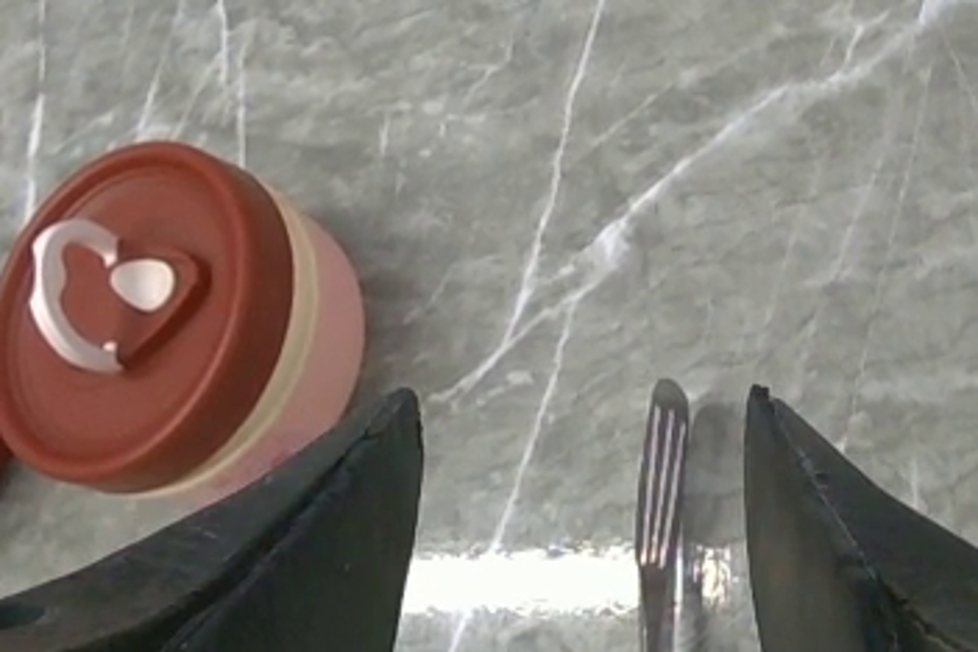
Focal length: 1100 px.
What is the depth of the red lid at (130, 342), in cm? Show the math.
Physical size ≈ 10.8 cm
Opposite edges: (84, 483), (194, 152)
Size in pixels = sqrt((194 - 84)^2 + (483 - 152)^2) = 349 px
Depth = focal length * physical size / size in pixels = 1100 * 10.8 / 349 = 34.0 cm
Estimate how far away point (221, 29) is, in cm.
47.0
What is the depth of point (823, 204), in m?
0.358
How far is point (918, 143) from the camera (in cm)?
35.4
